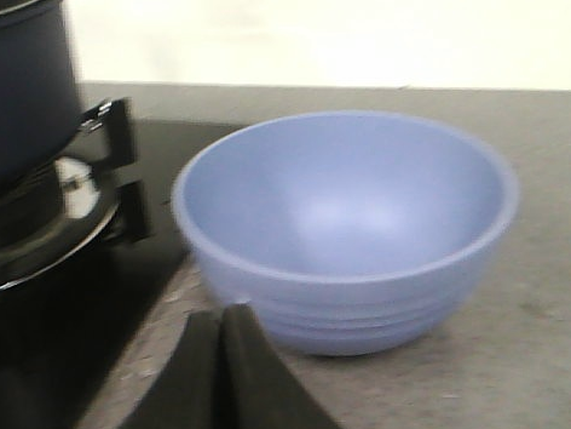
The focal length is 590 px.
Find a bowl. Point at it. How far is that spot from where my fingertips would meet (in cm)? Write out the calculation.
Where the fingertips would meet: pixel (228, 352), depth ~ 11.7 cm
Bowl: pixel (353, 224), depth ~ 33.0 cm
Forward = object depth - fingertip depth = 33.0 - 11.7 = 21.3 cm
Right of the fingertips ~ 7.1 cm
Down from the fingertips ~ -1.3 cm
Total distance = sqrt(forward**2 + right**2 + down**2) = sqrt(21.3**2 + 7.1**2 + (-1.3)**2) = 22.5 cm
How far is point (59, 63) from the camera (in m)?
0.33
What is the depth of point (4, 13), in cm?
28.6
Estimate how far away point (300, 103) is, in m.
0.53
